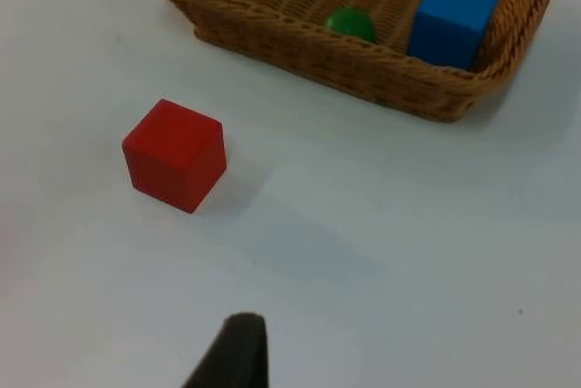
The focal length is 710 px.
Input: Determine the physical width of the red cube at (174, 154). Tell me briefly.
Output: The red cube at (174, 154): about 7.1 centimetres.
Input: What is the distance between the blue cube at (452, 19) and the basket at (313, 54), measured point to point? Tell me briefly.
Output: Estimated: 10.4 centimetres.
